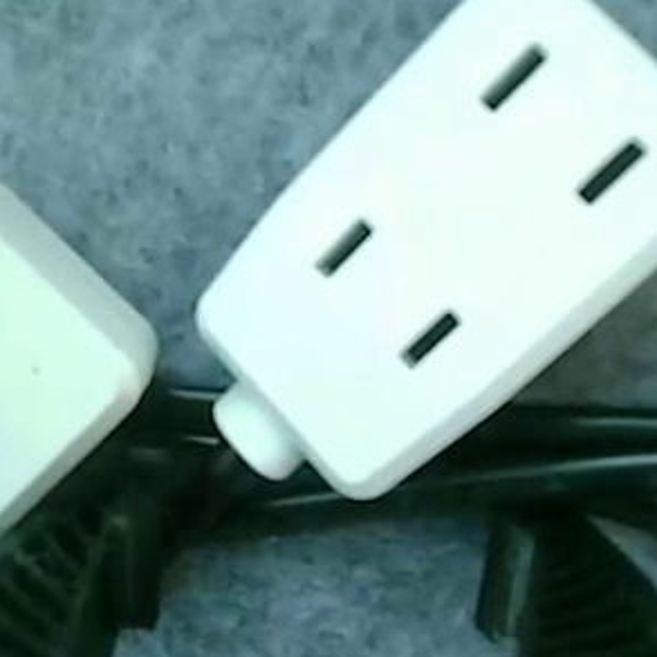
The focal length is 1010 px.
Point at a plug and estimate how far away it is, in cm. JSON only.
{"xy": [532, 167], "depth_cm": 11.1}
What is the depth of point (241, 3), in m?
0.150
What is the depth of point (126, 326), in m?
0.135
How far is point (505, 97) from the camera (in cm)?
11.1
